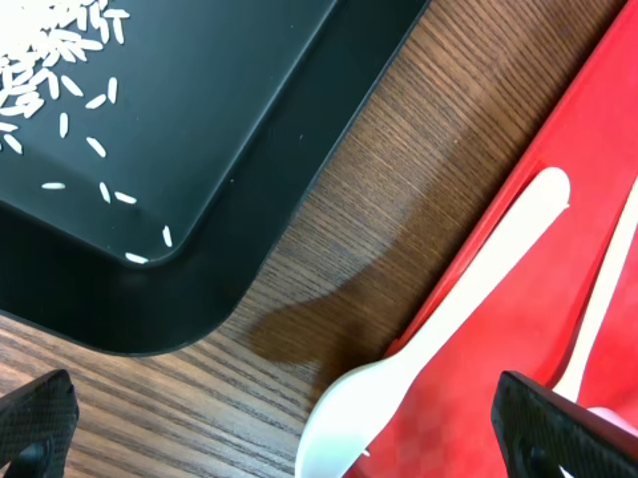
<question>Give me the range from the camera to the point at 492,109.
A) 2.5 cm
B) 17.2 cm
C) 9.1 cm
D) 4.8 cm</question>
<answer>B)</answer>
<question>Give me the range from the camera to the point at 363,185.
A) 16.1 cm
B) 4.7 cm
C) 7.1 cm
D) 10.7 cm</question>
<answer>A)</answer>
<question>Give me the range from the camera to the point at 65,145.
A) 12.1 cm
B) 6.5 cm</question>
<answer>A)</answer>
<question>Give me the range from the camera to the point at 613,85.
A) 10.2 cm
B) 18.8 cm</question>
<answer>B)</answer>
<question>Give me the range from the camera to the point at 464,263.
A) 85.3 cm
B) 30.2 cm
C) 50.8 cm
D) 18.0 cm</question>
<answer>D)</answer>
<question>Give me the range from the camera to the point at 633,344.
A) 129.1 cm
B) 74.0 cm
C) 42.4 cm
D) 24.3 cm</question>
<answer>D)</answer>
